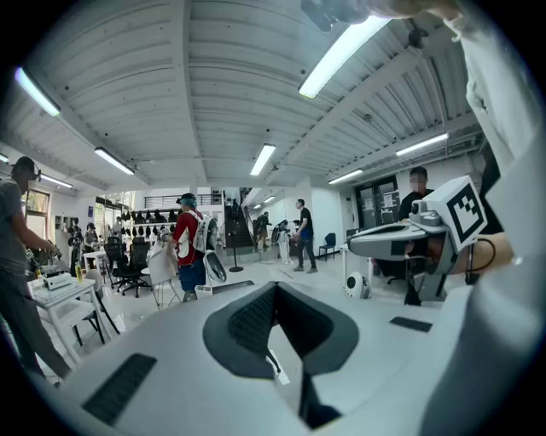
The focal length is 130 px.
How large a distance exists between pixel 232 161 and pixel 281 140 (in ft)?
4.414

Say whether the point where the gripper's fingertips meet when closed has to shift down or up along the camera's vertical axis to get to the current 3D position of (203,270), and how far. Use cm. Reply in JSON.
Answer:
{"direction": "down", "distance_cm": 61.2}

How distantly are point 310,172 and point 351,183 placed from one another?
1903mm

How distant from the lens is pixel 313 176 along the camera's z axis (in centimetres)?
414.6

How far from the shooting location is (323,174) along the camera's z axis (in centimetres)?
413.2

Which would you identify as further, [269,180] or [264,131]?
[269,180]

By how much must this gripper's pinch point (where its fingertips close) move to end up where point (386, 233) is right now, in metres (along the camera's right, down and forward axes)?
(0.151, -0.032, 0.032)

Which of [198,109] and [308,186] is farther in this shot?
[308,186]

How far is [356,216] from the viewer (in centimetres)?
468.4

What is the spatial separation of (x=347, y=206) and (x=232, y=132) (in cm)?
461.6

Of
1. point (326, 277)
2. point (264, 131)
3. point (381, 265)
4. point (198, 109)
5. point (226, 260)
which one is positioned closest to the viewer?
point (381, 265)

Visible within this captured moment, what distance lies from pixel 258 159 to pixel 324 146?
1509 millimetres

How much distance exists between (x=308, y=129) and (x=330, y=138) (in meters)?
0.567

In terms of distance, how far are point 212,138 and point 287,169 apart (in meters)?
2.324

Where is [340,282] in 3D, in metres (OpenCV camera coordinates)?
(1.331, 1.239, 2.137)

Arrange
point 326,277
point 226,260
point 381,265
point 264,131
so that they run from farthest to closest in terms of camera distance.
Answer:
1. point 226,260
2. point 326,277
3. point 264,131
4. point 381,265

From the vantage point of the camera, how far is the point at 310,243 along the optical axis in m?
2.923

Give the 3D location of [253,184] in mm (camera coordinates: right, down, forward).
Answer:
(-609, -1166, 4314)

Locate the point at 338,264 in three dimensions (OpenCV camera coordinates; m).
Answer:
(1.779, 1.241, 3.085)

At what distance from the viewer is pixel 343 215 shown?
443.6 centimetres

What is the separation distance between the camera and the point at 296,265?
3.487m

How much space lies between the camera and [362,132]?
190.8 cm

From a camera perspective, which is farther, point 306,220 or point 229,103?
point 306,220

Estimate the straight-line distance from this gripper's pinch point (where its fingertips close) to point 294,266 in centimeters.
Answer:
361.7

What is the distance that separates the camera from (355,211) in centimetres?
469.3

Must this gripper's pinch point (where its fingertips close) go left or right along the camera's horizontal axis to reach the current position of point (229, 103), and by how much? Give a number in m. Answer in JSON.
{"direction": "left", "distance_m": 0.587}

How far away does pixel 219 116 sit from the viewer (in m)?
1.566
